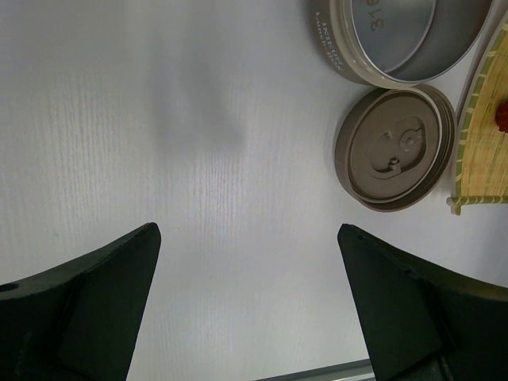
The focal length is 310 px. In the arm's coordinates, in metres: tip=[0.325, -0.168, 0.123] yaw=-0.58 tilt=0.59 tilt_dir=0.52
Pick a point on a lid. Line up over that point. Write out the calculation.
Lid: pixel (395, 136)
Where the gripper would land: (213, 172)
Error right in the image ~ 0.167 m
Error up in the image ~ 0.024 m
Image right, in the arm's axes = (cos(yaw), sin(yaw)) = (cos(-0.58), sin(-0.58)) = (0.836, -0.548)
Image up, in the arm's axes = (-sin(yaw), cos(yaw)) = (0.548, 0.836)
Move = error right * image right + error up * image up = 0.167 * (0.836, -0.548) + 0.024 * (0.548, 0.836) = (0.153, -0.071) m
Goal = tip + move = (0.325, -0.168) + (0.153, -0.071) = (0.478, -0.239) m
Distance to move = sqrt(0.153**2 + (-0.071)**2) = 0.169 m
Already lined up (within 0.02 m)? 0.169 >= 0.02, so no
